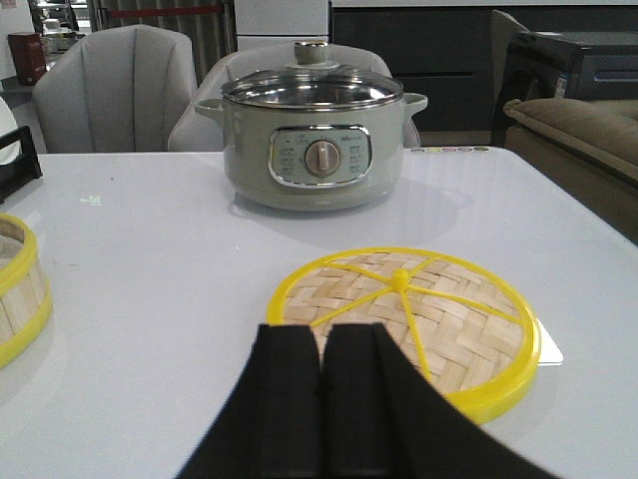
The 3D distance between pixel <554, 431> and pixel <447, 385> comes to 7.3 centimeters.
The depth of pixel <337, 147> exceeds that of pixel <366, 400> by 46.6 centimeters.
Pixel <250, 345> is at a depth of 40.1 centimeters.
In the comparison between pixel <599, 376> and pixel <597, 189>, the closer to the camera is pixel <599, 376>.
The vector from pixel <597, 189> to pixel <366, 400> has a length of 132.7 centimeters.
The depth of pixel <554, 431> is 32.6 centimeters.
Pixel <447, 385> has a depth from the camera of 32.9 centimeters.
